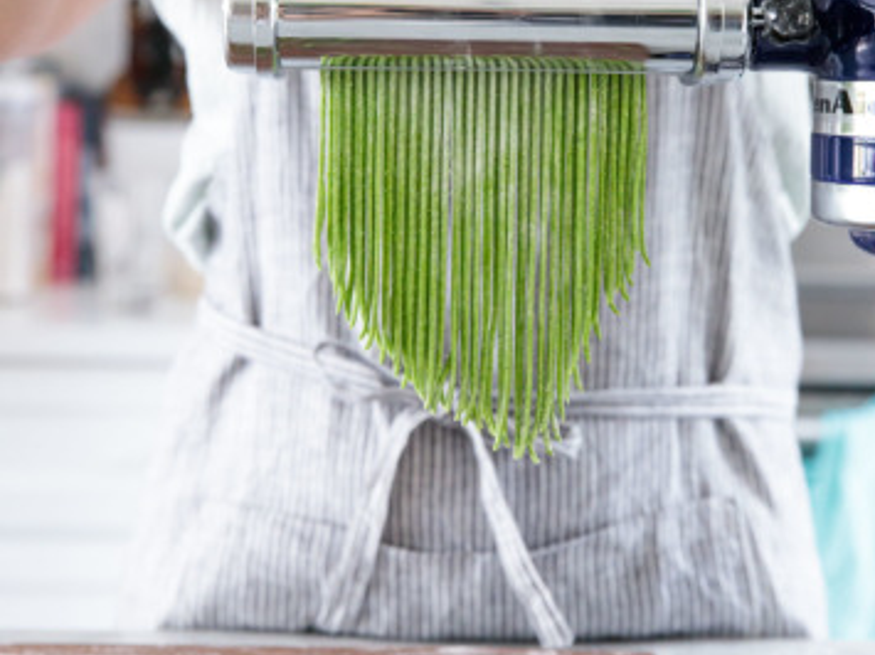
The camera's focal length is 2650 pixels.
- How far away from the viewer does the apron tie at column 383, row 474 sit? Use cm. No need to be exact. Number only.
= 139
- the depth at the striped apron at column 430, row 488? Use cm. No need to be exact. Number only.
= 140
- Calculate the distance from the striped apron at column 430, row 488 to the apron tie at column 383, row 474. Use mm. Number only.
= 27
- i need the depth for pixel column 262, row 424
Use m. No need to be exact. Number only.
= 1.44
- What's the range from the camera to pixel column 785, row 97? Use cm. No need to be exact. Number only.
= 152
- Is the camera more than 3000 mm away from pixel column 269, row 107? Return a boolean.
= false
